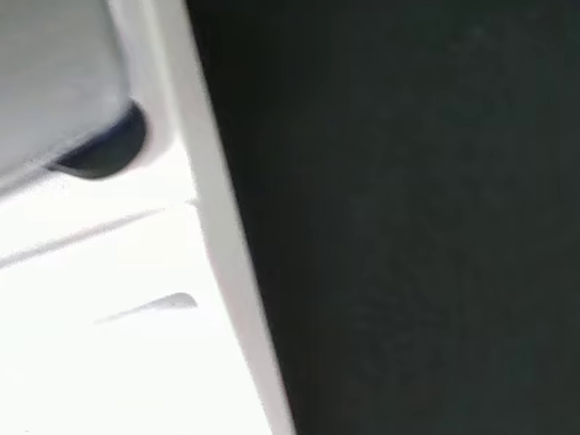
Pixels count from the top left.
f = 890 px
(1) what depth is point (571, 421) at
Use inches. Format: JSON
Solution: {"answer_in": 9.7}
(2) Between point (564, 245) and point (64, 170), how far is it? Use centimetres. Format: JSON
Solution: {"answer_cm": 14.7}
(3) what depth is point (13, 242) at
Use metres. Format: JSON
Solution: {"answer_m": 0.239}
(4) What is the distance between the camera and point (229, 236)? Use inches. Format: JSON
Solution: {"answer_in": 10.2}
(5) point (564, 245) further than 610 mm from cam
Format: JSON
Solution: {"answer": false}
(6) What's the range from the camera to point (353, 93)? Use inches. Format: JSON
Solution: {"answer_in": 12.1}
